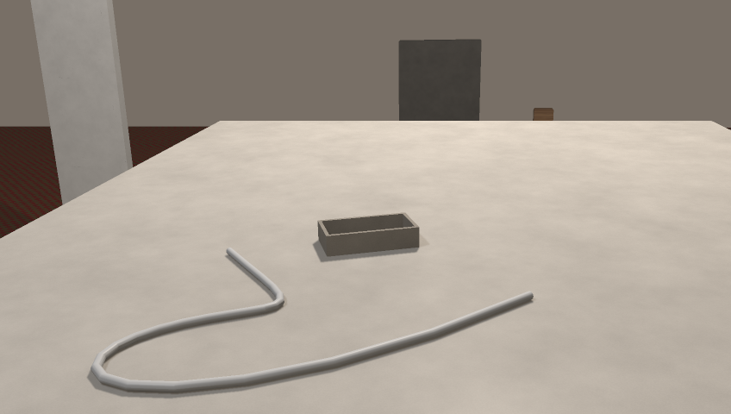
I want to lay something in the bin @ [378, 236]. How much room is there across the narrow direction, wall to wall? 3.7 cm
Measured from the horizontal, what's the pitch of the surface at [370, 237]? 90 degrees
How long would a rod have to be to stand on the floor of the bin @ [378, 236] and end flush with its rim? 1.5 cm
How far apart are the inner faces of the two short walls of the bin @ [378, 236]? 7.3 cm
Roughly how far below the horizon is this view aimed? 17 degrees
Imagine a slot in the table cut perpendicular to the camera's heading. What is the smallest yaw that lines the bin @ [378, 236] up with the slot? 13 degrees
